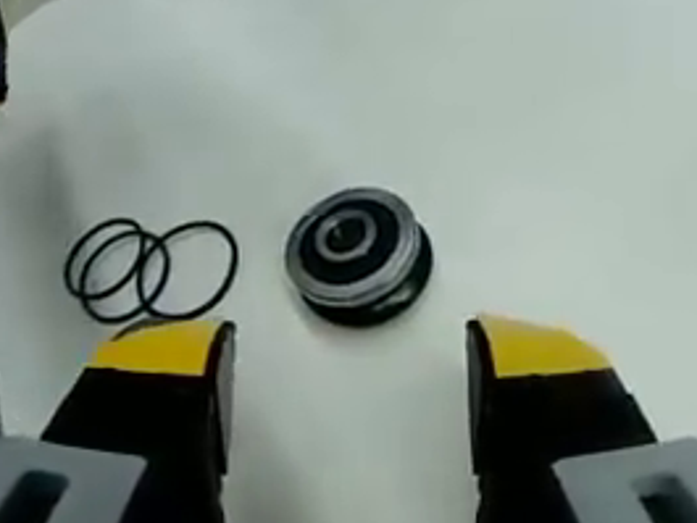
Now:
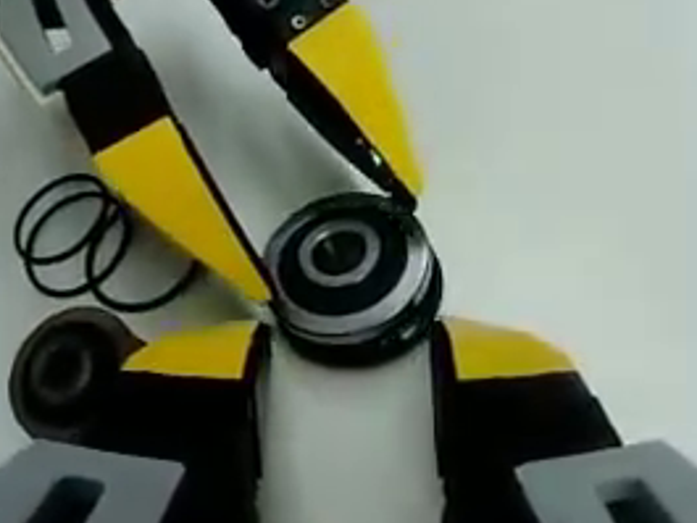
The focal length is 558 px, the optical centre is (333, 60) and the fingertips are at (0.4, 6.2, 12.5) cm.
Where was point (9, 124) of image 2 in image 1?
[37, 178]
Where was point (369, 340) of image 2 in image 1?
[370, 301]
